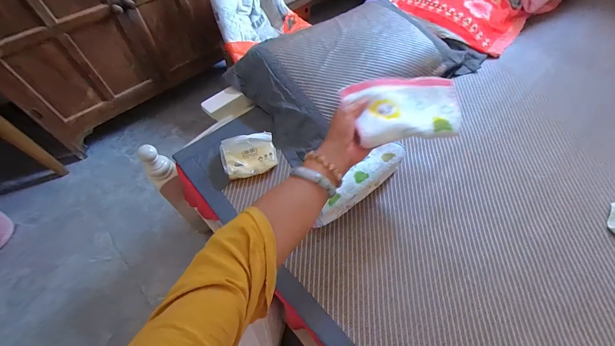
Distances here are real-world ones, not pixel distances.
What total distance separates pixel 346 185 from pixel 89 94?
1342 mm

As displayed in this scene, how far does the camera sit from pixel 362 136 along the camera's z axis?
1.382ft

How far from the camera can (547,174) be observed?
672mm

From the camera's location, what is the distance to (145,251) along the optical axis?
1.12 m

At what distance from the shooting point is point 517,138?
2.388 ft

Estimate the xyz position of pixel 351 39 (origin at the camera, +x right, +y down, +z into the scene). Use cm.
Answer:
(12.2, -37.3, 76.9)

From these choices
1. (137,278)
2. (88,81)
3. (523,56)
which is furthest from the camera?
(88,81)

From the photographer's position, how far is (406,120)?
0.44 metres

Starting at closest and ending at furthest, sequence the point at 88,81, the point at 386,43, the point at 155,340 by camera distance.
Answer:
the point at 155,340, the point at 386,43, the point at 88,81

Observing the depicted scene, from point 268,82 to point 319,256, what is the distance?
1.490ft

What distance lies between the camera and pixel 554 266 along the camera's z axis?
0.56 meters

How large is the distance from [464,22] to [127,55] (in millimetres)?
1331

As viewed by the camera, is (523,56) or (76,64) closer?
(523,56)

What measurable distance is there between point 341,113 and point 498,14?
96.7 cm

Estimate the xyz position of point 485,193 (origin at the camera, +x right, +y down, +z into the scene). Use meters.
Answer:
(0.428, 0.048, 0.661)

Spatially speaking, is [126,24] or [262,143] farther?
[126,24]

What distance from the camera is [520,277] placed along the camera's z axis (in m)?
0.55

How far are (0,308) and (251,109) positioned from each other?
3.787 ft

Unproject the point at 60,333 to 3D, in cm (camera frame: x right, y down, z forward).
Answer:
(-90.3, 58.6, 100.7)

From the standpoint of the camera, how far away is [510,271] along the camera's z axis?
56.0 cm

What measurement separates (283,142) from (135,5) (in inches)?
38.82

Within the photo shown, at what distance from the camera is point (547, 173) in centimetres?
67.4

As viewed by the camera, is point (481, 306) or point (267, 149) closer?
point (481, 306)
